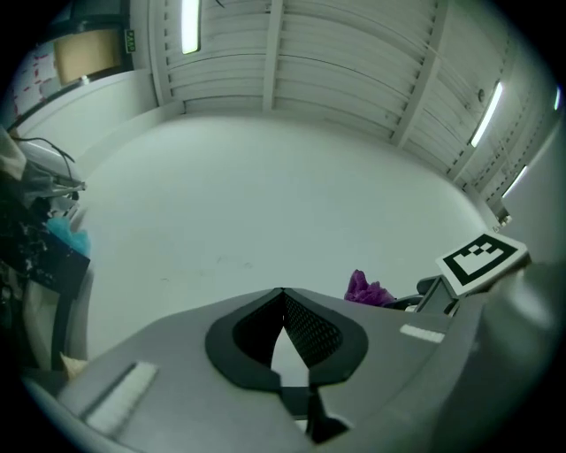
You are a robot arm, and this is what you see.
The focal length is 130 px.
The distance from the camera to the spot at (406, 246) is thirty-nine centimetres.
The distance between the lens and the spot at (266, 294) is ten centimetres.
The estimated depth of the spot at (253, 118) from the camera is one hundred twelve centimetres.
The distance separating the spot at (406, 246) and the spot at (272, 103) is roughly one hundred ninety-one centimetres.
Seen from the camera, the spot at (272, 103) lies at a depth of one hundred thirty-one centimetres.
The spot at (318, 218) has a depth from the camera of forty-two centimetres.
